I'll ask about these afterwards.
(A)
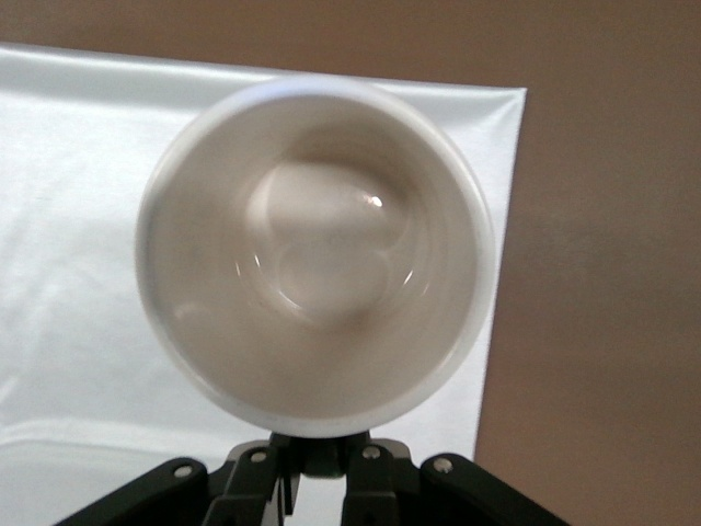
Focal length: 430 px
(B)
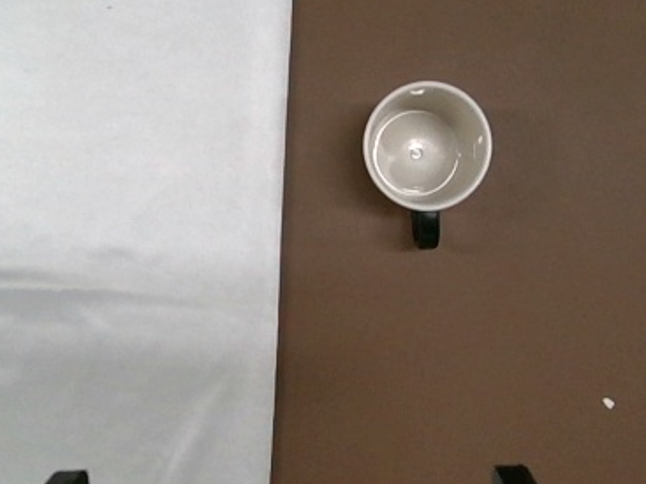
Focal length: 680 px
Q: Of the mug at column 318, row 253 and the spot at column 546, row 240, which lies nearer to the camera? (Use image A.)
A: The mug at column 318, row 253
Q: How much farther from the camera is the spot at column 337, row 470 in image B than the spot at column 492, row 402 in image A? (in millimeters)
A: 258 millimetres
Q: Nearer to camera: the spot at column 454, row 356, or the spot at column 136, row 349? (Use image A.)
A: The spot at column 454, row 356
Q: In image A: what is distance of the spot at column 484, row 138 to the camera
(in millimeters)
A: 333 millimetres
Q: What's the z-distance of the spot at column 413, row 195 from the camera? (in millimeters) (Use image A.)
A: 179 millimetres
